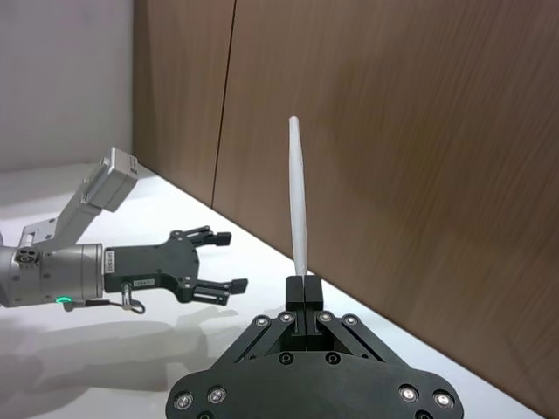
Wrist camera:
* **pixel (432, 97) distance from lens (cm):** 44.0
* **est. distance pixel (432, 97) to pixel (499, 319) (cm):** 30.7
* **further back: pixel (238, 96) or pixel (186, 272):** pixel (238, 96)
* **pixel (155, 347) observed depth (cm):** 42.1
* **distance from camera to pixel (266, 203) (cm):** 67.3
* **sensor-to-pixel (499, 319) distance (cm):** 45.1
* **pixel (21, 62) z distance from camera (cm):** 73.1
